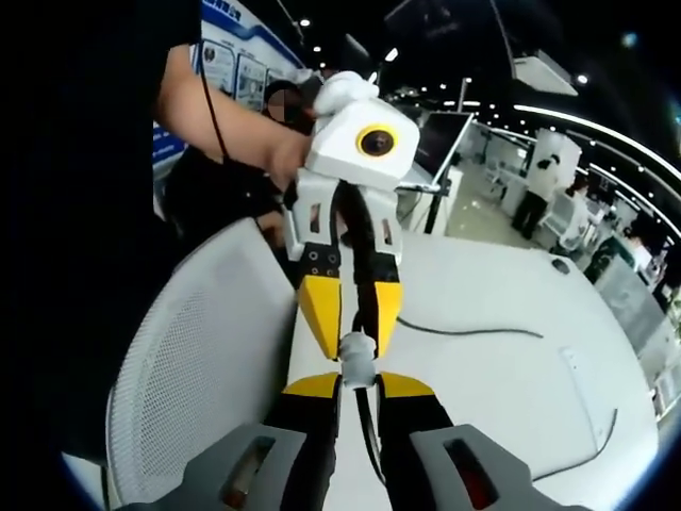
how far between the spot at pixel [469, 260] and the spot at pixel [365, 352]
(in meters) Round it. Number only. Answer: 0.56
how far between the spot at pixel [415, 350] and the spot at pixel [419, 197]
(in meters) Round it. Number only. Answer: 1.91
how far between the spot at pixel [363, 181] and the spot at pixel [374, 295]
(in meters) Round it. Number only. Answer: 0.08
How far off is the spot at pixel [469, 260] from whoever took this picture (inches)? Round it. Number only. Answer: 22
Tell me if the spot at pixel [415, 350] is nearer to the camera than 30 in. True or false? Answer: True.
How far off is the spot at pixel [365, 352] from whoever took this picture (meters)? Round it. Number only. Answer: 0.12
